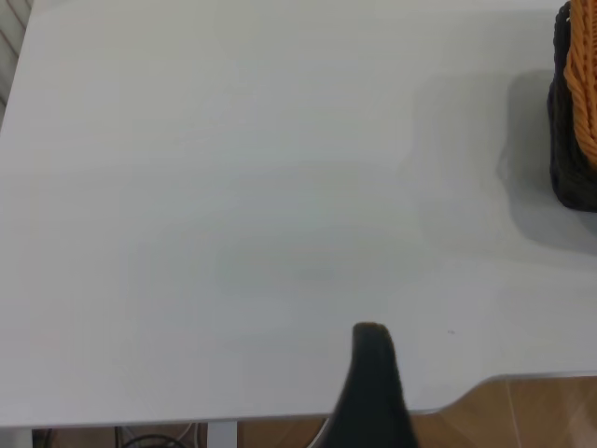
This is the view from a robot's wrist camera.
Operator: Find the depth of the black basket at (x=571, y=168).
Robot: Roughly 18.7 inches
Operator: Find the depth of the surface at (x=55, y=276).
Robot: Roughly 20.0 inches
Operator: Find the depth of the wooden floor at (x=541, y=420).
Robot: Roughly 52.9 inches
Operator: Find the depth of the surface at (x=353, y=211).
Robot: Roughly 21.0 inches
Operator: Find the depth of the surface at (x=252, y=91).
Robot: Roughly 23.5 inches
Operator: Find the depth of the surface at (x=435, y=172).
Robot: Roughly 21.6 inches
